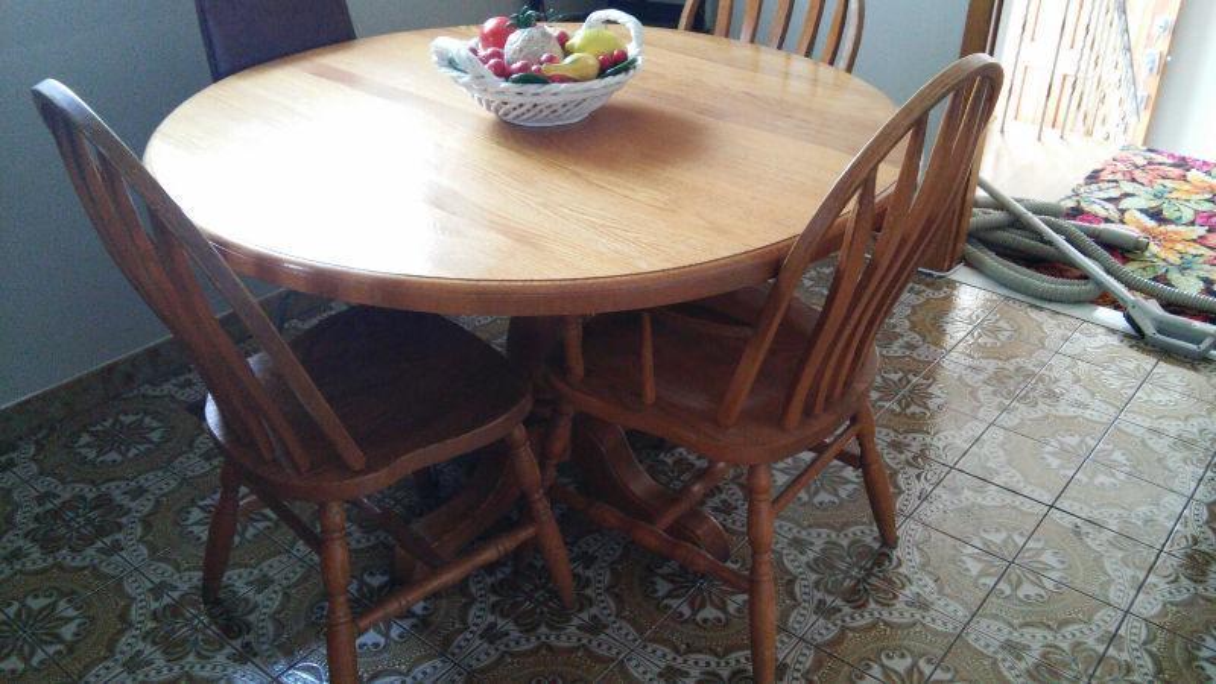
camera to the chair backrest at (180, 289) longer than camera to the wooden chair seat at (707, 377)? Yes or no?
no
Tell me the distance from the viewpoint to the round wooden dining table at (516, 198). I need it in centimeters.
184.2 cm
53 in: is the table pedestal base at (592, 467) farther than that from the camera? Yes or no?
yes
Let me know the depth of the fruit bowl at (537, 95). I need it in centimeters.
197.9 cm
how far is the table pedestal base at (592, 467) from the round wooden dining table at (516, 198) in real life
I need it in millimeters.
566 mm
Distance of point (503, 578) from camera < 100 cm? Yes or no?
no
